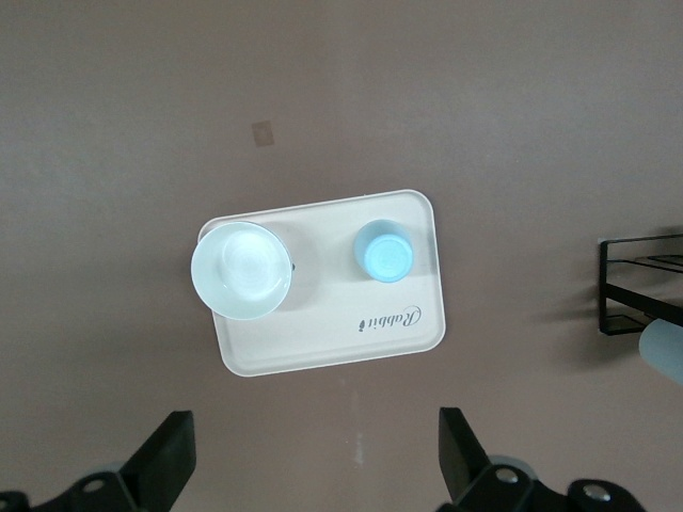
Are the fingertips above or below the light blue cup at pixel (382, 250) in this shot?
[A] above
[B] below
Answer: B
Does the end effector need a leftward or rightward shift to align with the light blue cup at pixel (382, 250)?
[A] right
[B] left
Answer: A
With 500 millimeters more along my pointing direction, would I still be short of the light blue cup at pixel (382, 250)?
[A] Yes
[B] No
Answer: B
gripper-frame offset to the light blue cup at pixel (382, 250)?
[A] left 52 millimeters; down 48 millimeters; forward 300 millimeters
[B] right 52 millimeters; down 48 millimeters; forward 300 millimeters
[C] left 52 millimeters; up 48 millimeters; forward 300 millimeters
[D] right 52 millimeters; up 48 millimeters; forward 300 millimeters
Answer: D
